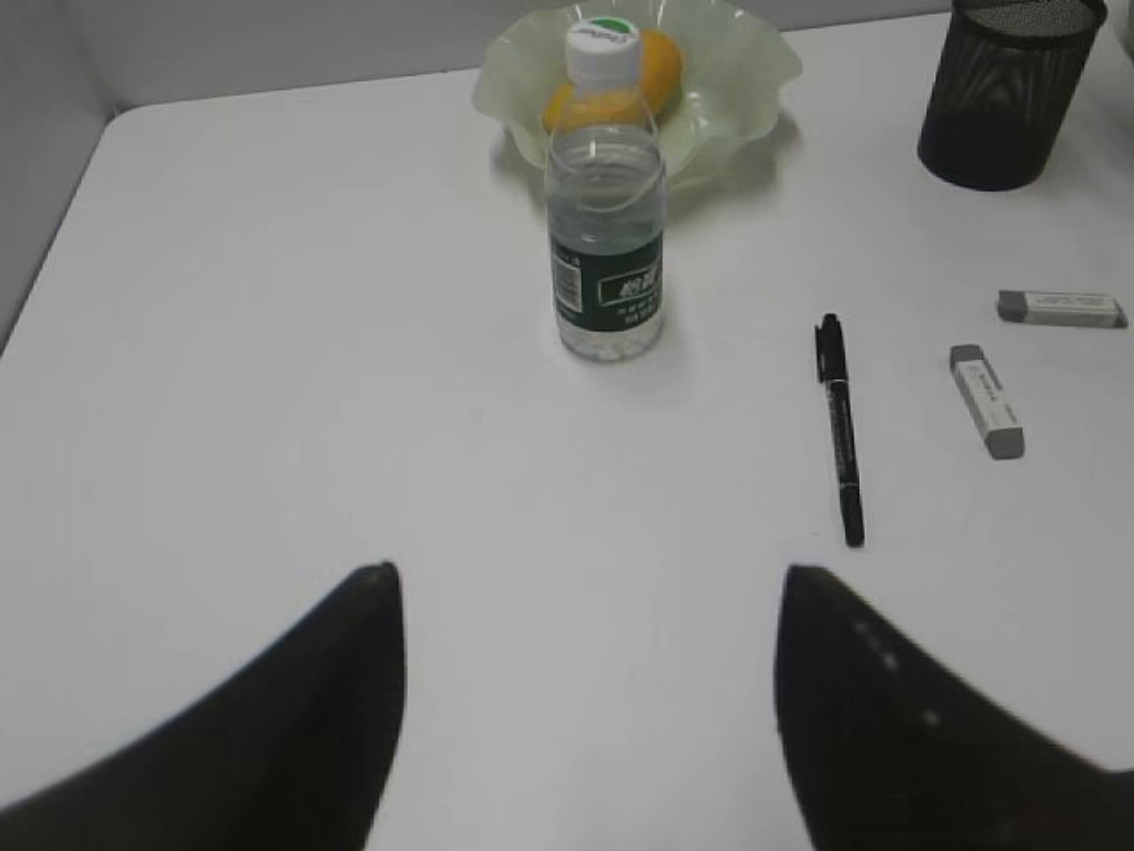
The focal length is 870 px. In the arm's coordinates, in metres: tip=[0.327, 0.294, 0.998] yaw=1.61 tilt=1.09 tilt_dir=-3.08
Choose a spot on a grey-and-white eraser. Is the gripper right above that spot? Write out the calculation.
Grey-and-white eraser: pixel (998, 424)
Where the gripper would land: below the image
Error right in the image ≈ 0.192 m
Error up in the image ≈ 0.215 m
Image right, in the arm's axes = (cos(yaw), sin(yaw)) = (cos(1.61), sin(1.61)) = (-0.039, 0.999)
Image up, in the arm's axes = (-sin(yaw), cos(yaw)) = (-0.999, -0.039)
Move = error right × image right + error up × image up = 0.192 × (-0.039, 0.999) + 0.215 × (-0.999, -0.039) = (-0.222, 0.183) m
New position = tip + move = (0.327, 0.294) + (-0.222, 0.183) = (0.105, 0.477) m
Distance to move = √((-0.222)² + 0.183²) = 0.288 m
Lined up (within 0.02 m)? 0.288 ≥ 0.02, so no
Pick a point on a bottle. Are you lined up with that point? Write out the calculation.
Bottle: pixel (605, 187)
Where the gripper would land: below the image
Error right in the image ≈ 0.007 m
Error up in the image ≈ 0.282 m
Image right, in the arm's axes = (cos(yaw), sin(yaw)) = (cos(1.61), sin(1.61)) = (-0.039, 0.999)
Image up, in the arm's axes = (-sin(yaw), cos(yaw)) = (-0.999, -0.039)
Move = error right × image right + error up × image up = 0.007 × (-0.039, 0.999) + 0.282 × (-0.999, -0.039) = (-0.282, -0.004) m
New position = tip + move = (0.327, 0.294) + (-0.282, -0.004) = (0.045, 0.290) m
Distance to move = √((-0.282)² + (-0.004)²) = 0.282 m
Lined up (within 0.02 m)? 0.282 ≥ 0.02, so no
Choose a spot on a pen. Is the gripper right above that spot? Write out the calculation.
Pen: pixel (828, 335)
Where the gripper would land: below the image
Error right in the image ≈ 0.125 m
Error up in the image ≈ 0.280 m
Image right, in the arm's axes = (cos(yaw), sin(yaw)) = (cos(1.61), sin(1.61)) = (-0.039, 0.999)
Image up, in the arm's axes = (-sin(yaw), cos(yaw)) = (-0.999, -0.039)
Move = error right × image right + error up × image up = 0.125 × (-0.039, 0.999) + 0.280 × (-0.999, -0.039) = (-0.285, 0.114) m
New position = tip + move = (0.327, 0.294) + (-0.285, 0.114) = (0.042, 0.408) m
Distance to move = √((-0.285)² + 0.114²) = 0.307 m
Lined up (within 0.02 m)? 0.307 ≥ 0.02, so no
